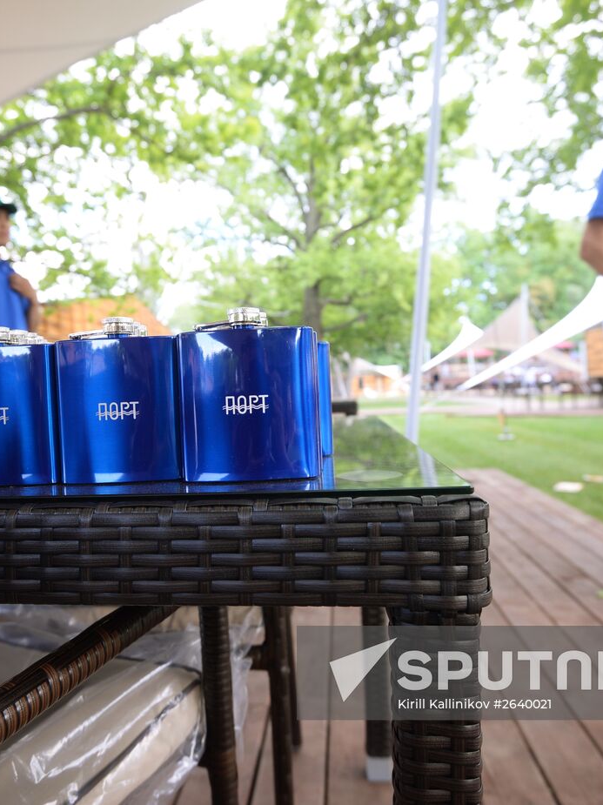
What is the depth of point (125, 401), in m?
0.491
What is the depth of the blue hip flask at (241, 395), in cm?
47.4
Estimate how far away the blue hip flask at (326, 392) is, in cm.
60.5
